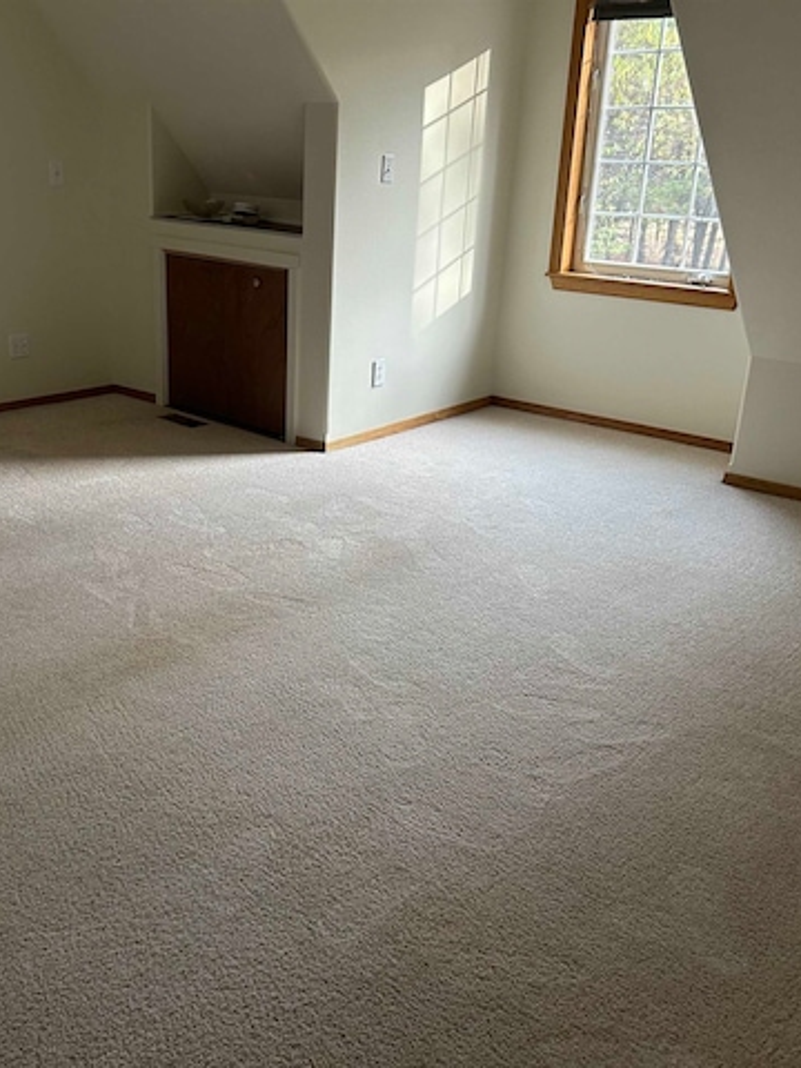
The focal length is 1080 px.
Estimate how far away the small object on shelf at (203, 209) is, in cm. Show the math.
Endpoints: (184, 209), (228, 207)
Physical size: about 21.2 cm
Size in pixels = sqrt((228 - 184)^2 + (209 - 207)^2) = 44 px
Depth = focal length * physical size / size in pixels = 1080 * 21.2 / 44 = 520.4 cm
